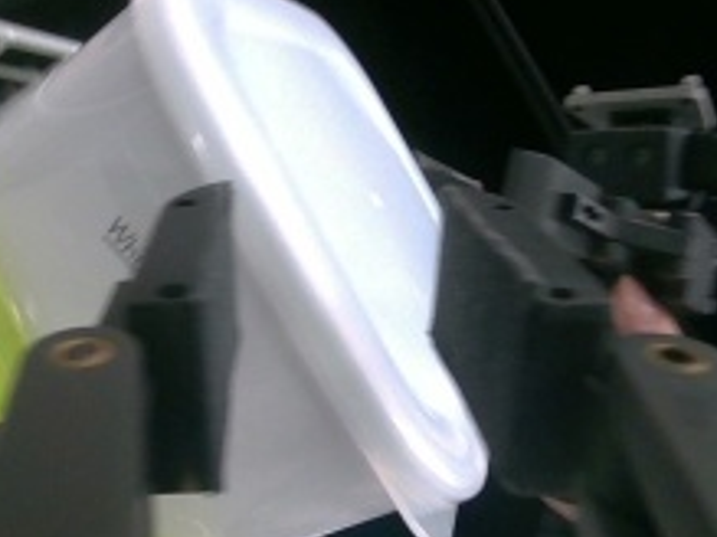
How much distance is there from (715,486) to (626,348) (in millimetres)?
23

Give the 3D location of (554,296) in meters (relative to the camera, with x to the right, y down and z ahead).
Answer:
(0.023, 0.003, 0.085)

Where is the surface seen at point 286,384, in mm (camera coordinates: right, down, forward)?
(-14, 22, 136)

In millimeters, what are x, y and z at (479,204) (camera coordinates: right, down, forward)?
(19, -10, 114)

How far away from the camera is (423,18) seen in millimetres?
1162

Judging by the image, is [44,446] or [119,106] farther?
[119,106]

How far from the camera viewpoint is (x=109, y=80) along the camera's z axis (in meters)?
0.140

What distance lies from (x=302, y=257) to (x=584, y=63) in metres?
1.154

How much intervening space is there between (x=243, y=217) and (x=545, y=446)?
62 mm

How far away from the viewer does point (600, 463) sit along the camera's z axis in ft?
0.269

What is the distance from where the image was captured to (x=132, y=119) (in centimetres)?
13.5

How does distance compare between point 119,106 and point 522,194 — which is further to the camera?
point 522,194

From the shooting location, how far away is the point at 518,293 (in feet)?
0.289

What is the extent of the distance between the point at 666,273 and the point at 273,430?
0.572 ft

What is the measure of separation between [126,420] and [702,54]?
4.061 ft

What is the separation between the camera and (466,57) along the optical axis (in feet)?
3.820

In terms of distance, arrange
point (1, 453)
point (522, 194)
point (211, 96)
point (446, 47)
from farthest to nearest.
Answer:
point (446, 47), point (522, 194), point (211, 96), point (1, 453)

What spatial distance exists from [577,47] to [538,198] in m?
1.055

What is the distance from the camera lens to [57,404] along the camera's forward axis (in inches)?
2.50

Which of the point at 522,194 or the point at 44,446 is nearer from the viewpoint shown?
the point at 44,446

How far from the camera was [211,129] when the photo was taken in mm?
127

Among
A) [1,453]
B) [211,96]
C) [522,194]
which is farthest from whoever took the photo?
[522,194]

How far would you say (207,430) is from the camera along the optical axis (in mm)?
83
